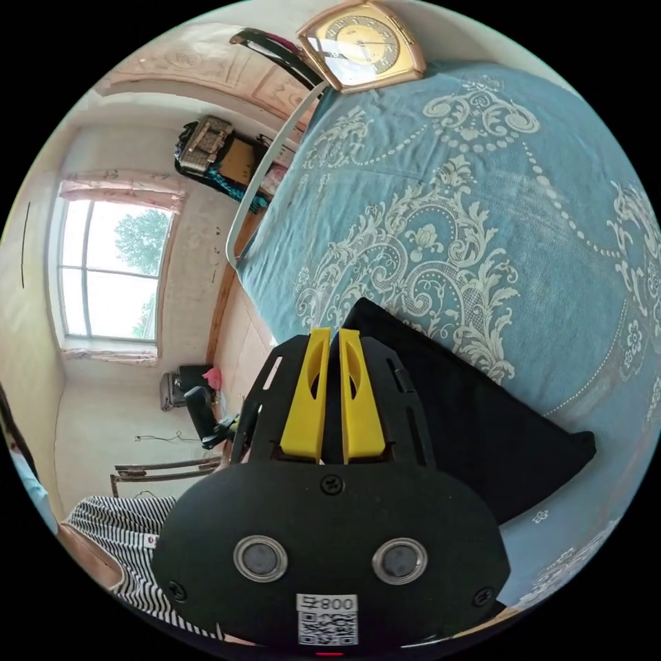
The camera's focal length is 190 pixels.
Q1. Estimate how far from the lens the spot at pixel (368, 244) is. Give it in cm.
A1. Approximately 34.6 centimeters.

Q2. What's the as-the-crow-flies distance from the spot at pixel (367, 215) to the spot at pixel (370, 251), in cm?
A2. Approximately 8.9 centimeters.

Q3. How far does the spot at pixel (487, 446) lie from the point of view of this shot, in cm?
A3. Approximately 16.5 centimeters.

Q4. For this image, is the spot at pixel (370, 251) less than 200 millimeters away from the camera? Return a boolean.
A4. False

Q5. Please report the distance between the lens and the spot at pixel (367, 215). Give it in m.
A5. Approximately 0.349 meters.

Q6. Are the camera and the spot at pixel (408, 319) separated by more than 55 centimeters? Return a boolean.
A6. False

